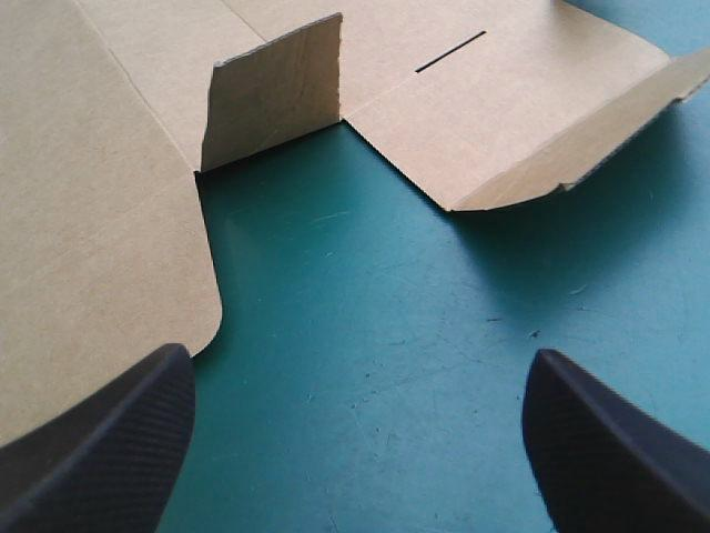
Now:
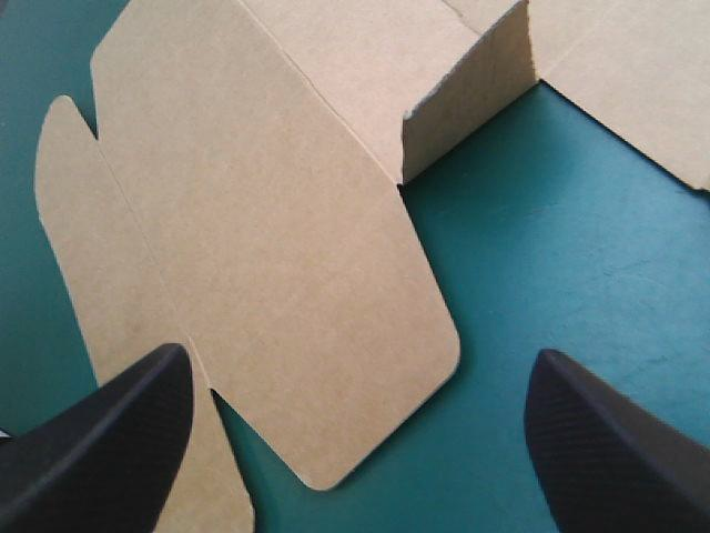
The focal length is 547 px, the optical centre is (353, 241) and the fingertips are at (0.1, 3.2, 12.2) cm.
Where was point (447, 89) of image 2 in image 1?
[261, 62]
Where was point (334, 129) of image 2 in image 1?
[142, 118]
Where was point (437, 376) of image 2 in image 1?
[191, 349]
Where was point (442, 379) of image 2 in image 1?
[195, 352]
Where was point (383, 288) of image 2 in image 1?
[153, 263]
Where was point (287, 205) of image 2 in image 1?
[66, 180]
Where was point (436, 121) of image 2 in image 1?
[245, 97]
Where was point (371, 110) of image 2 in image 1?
[185, 110]
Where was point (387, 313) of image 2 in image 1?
[151, 288]
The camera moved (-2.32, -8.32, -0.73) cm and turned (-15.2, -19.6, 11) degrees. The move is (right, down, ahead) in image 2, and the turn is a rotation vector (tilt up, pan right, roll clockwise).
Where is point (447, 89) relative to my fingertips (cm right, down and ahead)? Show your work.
Match in image 1: (261, 62)
Lens distortion: small
Without the rotation = (261, 62) rotated by (15.2, 19.6, -11) degrees = (398, -110)
Disparity in y = -110 − 89 = -199 px
Pixels from centre = -110 − 241 = -351 px
Depth = (focal length × move down − pixels from centre × move ahead) / disparity = (547 × (-8.32) − (-351) × (-0.73)) / (-199) = (-4551.04 − 256.23) / (-199) = -4807.27 / (-199) = 24.2 cm
Right of the camera = (x − centre x) × depth / focal length = (447 − 353) × 24.2 / 547 = 4.2 cm
Down from the camera = (y − centre y) × depth / focal length = (89 − 241) × 24.2 / 547 = -6.7 cm
From the fingertips = (right, down, depth) − fingertips = (4.2, -6.7, 24.2) − (0.1, 3.2, 12.2) = (4.1, -9.9, 12.0) cm
Would closing now pinch that exact spot? no
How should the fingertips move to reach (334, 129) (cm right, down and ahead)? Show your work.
Match in image 1: (142, 118)
Lens distortion: small
Without the rotation = (142, 118) rotated by (15.2, 19.6, -11) degrees = (296, -5)
Disparity in y = -5 − 129 = -134 px
Pixels from centre = -5 − 241 = -246 px
Depth = (focal length × move down − pixels from centre × move ahead) / disparity = (547 × (-8.32) − (-246) × (-0.73)) / (-134) = (-4551.04 − 179.58) / (-134) = -4730.62 / (-134) = 35.3 cm
Right of the camera = (x − centre x) × depth / focal length = (334 − 353) × 35.3 / 547 = -1.2 cm
Down from the camera = (y − centre y) × depth / focal length = (129 − 241) × 35.3 / 547 = -7.2 cm
From the fingertips = (right, down, depth) − fingertips = (-1.2, -7.2, 35.3) − (0.1, 3.2, 12.2) = (-1.3, -10.4, 23.1) cm
Would closing now pinch that exact spot? no
